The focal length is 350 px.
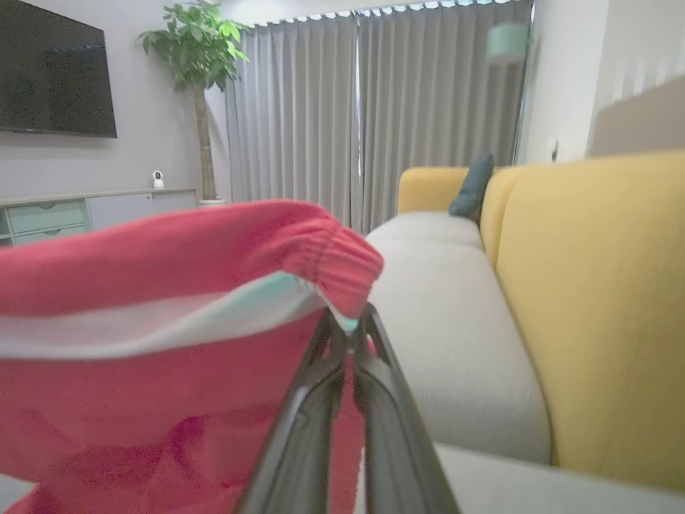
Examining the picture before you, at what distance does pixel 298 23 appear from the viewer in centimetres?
358.5

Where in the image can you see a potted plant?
(195, 49)

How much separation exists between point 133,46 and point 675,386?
11.840 feet

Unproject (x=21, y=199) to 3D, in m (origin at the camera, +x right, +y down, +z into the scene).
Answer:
(-1.686, -0.303, 1.833)

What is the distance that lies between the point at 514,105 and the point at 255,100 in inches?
101.11

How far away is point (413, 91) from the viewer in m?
3.43

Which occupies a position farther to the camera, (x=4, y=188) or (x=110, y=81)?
(x=110, y=81)

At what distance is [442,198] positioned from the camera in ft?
8.47

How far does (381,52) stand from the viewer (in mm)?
3445

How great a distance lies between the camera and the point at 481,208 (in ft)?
7.17

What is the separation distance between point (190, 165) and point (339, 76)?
1690 millimetres

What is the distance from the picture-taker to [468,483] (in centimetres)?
29.6

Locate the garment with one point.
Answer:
[103,343]

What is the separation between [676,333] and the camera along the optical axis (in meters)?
0.33

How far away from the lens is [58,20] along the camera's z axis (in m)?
2.22

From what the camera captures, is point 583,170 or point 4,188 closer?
point 583,170

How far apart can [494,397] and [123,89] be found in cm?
330.2

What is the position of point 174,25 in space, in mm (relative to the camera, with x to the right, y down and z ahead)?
(-1374, -1892, 2983)
